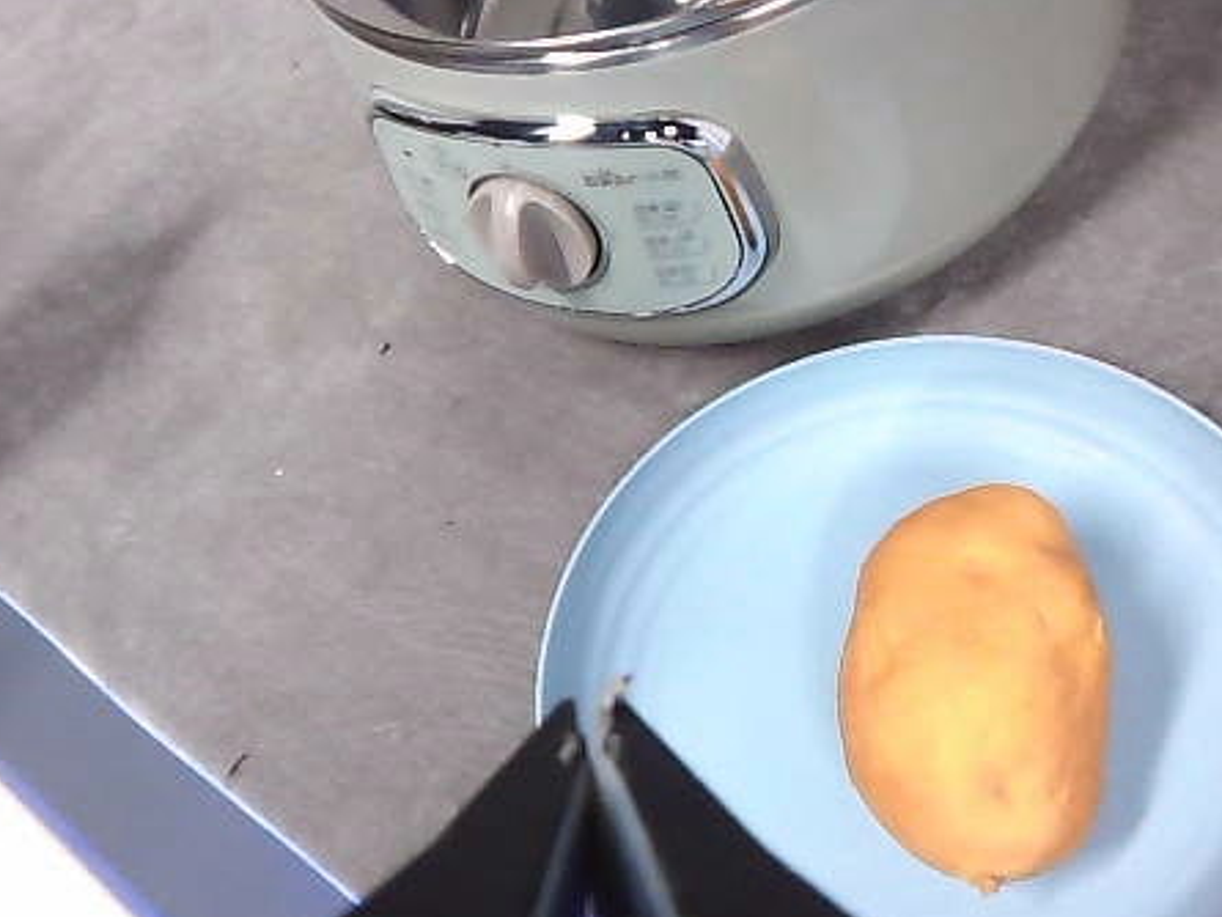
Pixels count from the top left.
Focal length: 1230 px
depth of the plate
(Unit: m)
~0.363 m
Would the potato go between two walls 0.1 m apart?
yes
The potato — real length? (Unit: m)
~0.090 m
distance from camera to the potato? (Unit: m)
~0.272 m
